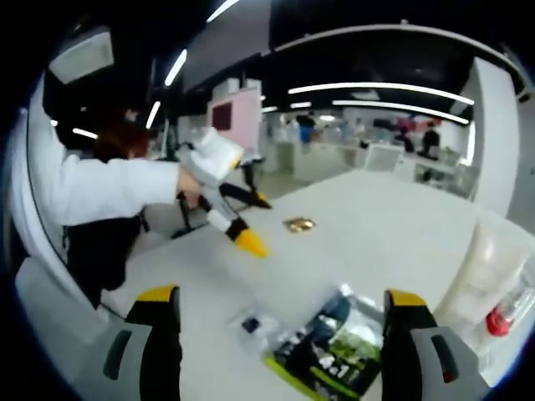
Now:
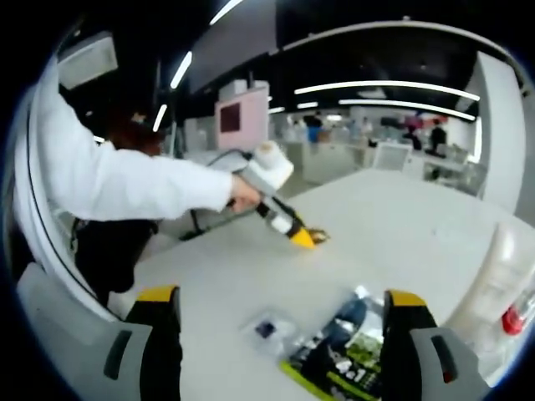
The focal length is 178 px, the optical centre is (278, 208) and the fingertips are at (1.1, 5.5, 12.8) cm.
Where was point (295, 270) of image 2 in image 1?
[279, 267]
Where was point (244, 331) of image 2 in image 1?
[231, 326]
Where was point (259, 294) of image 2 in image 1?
[245, 291]
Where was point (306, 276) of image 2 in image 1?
[290, 274]
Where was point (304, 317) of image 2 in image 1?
[288, 313]
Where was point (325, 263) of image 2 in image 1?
[309, 260]
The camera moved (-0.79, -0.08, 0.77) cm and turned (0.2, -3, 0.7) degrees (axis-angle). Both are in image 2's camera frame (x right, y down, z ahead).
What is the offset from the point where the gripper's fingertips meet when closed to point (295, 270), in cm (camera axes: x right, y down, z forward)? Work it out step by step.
In image 1: (279, 267)
Lens distortion: small
Corrected for the turn = (279, 267) rotated by (-0.2, 3, -0.7) degrees = (289, 268)
Shift in x = 289 - 295 = -6 px, too small to triangulate
Depth by eye: about 28.5 cm
Right of the camera: about 2.8 cm
Down from the camera: about 10.4 cm
From the fingertips = (right, down, depth) - fingertips = (2.8, 10.4, 28.5) - (1.1, 5.5, 12.8) = (1.7, 4.9, 15.7) cm
Between the fingers? no
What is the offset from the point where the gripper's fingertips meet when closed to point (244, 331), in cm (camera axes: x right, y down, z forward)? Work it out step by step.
In image 1: (231, 326)
Lens distortion: too large to triangulate
Depth by eye: about 18.2 cm
Right of the camera: about -4.3 cm
Down from the camera: about 15.5 cm
From the fingertips = (right, down, depth) - fingertips = (-4.3, 15.5, 18.2) - (1.1, 5.5, 12.8) = (-5.4, 10.0, 5.4) cm
Between the fingers? no
